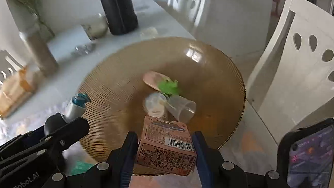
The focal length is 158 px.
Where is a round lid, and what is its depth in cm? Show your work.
Location: (155, 104)
Edge pixels: (143, 105), (166, 105)
Size in pixels = 166 − 143 = 23 px
True size ≈ 4.0 cm
Depth = focal length × true size ÷ size in pixels = 158 × 4.0 ÷ 23 = 27.5 cm
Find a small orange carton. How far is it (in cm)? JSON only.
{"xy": [165, 144], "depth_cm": 10.2}
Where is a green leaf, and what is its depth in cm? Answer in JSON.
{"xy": [169, 87], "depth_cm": 28.1}
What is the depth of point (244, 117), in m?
0.25
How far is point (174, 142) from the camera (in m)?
0.11
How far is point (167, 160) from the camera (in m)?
0.10
